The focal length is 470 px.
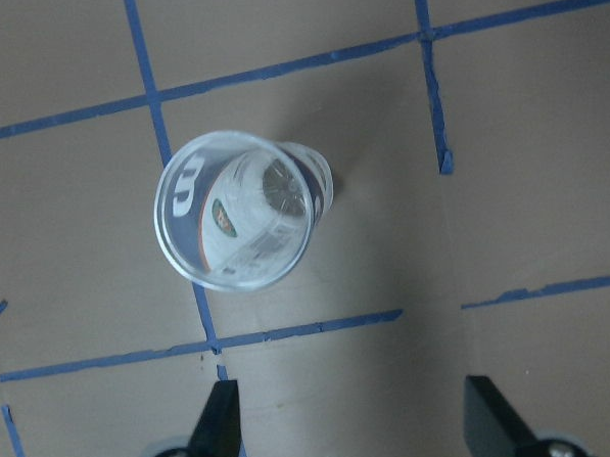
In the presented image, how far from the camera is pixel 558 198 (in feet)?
1.327

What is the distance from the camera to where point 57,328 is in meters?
0.478

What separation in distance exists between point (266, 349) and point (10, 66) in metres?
0.353

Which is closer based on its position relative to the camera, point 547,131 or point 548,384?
point 547,131

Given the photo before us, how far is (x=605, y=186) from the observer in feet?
1.307

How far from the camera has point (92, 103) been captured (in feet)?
1.427

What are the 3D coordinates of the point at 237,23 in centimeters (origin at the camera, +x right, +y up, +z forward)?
(-5.8, 17.8, 40.9)

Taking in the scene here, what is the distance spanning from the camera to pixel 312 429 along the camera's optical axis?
467mm

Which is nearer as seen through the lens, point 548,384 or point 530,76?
point 530,76

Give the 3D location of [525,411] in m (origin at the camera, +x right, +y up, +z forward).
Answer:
(0.208, -0.172, 0.440)

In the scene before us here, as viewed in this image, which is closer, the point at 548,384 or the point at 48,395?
the point at 548,384

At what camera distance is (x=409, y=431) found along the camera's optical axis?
0.456 m

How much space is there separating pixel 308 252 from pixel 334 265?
0.090 ft

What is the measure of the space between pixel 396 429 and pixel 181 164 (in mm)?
341

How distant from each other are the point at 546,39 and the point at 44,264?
500mm

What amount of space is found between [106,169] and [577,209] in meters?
0.425

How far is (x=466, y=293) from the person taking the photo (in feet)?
1.402

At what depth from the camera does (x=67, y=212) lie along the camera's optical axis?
45.6 centimetres

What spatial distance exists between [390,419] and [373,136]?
0.270m

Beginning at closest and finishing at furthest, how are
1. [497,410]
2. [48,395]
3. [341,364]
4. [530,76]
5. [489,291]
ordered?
[497,410] < [530,76] < [489,291] < [341,364] < [48,395]

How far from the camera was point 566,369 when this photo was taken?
1.408 ft

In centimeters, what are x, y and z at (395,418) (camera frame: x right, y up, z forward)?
(8.8, -18.4, 45.5)

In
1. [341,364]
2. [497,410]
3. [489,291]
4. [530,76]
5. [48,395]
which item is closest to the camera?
[497,410]
